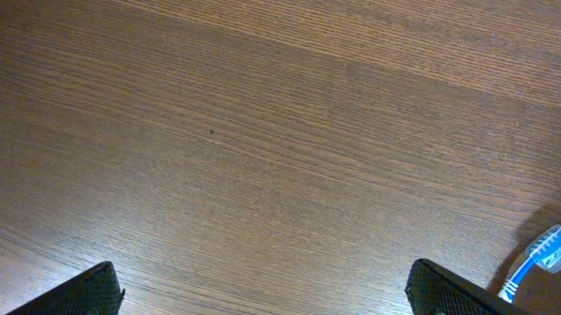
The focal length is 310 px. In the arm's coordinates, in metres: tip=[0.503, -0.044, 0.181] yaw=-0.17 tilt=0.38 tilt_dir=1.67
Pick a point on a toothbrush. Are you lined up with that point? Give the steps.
Toothbrush: at (546, 249)
Where the gripper would land: (288, 187)
Gap right in the image ≈ 0.216 m
Gap up in the image ≈ -0.045 m
Image right, in the arm's axes = (cos(yaw), sin(yaw)) = (cos(-0.17), sin(-0.17)) = (0.986, -0.169)
Image up, in the arm's axes = (-sin(yaw), cos(yaw)) = (0.169, 0.986)
Move = gap right · image right + gap up · image up = 0.216 · (0.986, -0.169) + (-0.045) · (0.169, 0.986) = (0.205, -0.081) m
Target = tip + move = (0.503, -0.044) + (0.205, -0.081) = (0.708, -0.125) m
Length of the move = √(0.205² + (-0.081)²) = 0.220 m
Lined up (within 0.02 m)? 0.220 ≥ 0.02, so no
